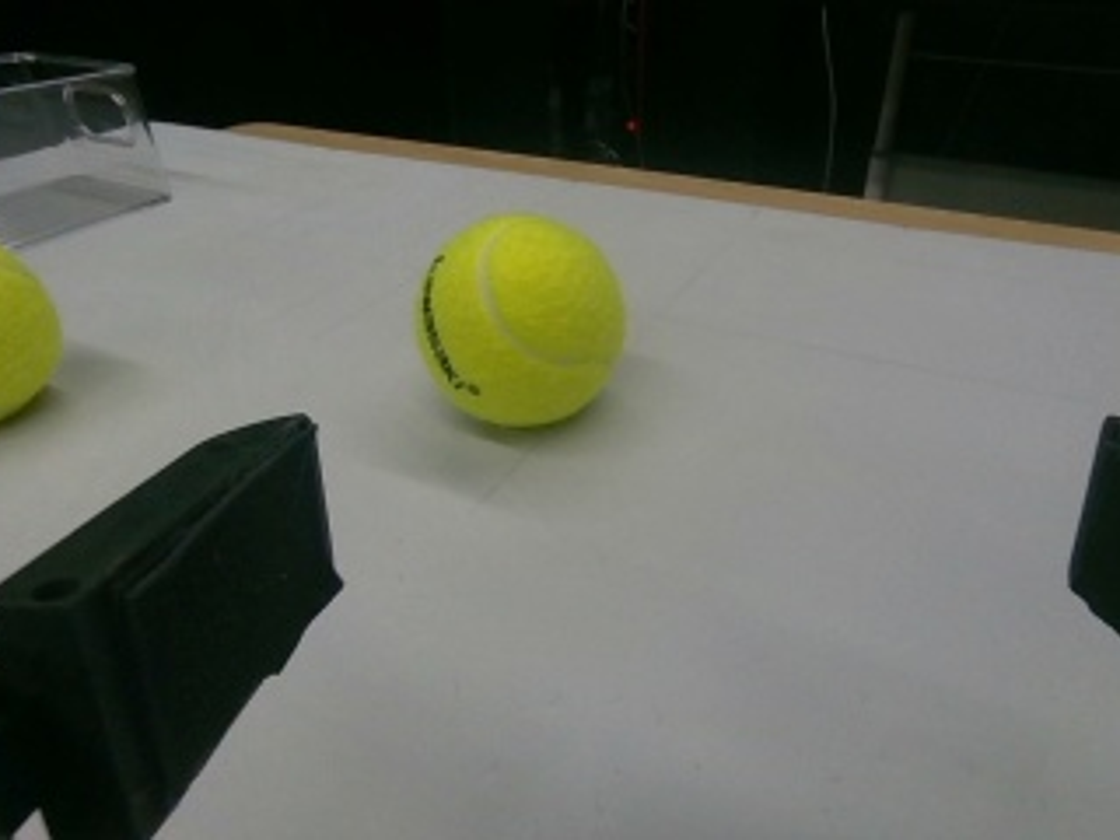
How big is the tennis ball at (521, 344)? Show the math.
Physical span ≈ 6.3 cm
Opposite edges: (521, 215), (521, 425)
Span in pixels = 425 − 215 = 210 px
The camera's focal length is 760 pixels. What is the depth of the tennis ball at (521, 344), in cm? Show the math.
Depth = focal length × physical span / span in pixels = 760 × 6.3 / 210 = 22.8 cm
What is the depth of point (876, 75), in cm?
145.2
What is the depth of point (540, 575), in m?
0.199
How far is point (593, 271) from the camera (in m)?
0.226
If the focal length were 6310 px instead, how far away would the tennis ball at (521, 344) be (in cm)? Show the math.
Depth = focal length × physical span / span in pixels = 6310 × 6.3 / 210 = 189.3 cm
